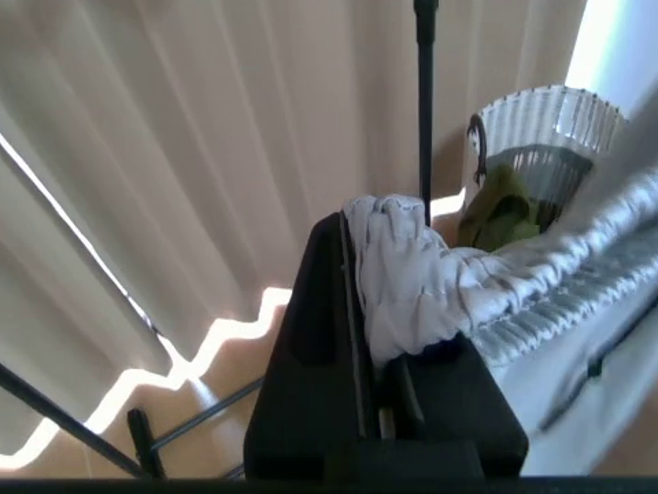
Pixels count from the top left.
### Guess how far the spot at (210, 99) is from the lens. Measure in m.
0.784 m

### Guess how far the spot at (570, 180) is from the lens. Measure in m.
1.080 m

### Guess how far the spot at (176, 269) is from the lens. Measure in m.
0.982 m

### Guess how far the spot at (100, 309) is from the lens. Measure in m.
0.922 m

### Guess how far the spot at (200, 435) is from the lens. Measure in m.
1.026 m

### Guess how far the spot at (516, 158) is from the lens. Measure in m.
1.093 m

